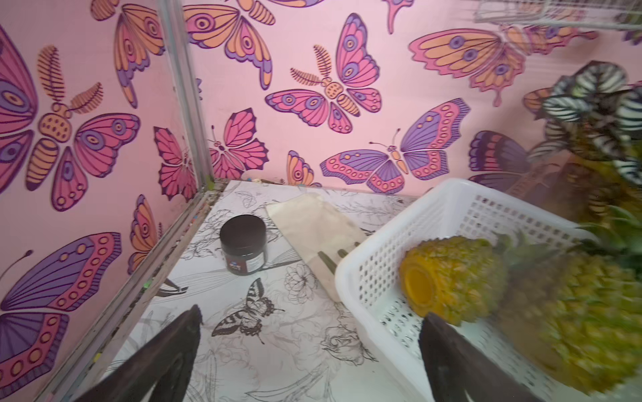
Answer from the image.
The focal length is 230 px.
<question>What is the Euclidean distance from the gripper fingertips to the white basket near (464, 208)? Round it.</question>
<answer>43 cm, roughly.</answer>
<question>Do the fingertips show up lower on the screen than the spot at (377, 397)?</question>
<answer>No.</answer>
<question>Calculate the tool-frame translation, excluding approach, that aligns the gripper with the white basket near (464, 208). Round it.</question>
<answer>It's 29 cm right and 12 cm down.</answer>
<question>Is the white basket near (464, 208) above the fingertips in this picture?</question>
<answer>Yes.</answer>
